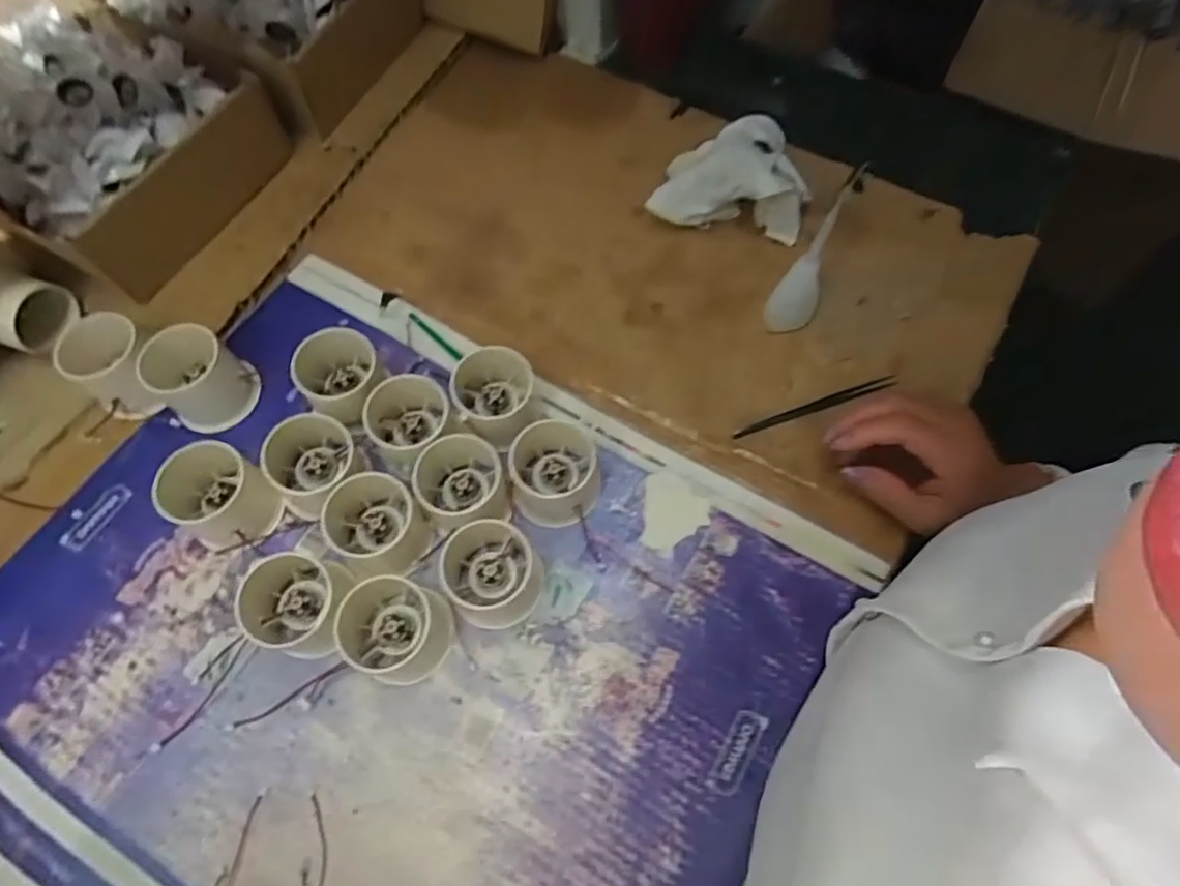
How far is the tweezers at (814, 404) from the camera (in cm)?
44.7
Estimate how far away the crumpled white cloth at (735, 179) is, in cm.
50.4
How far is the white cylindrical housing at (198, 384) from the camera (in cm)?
42.8
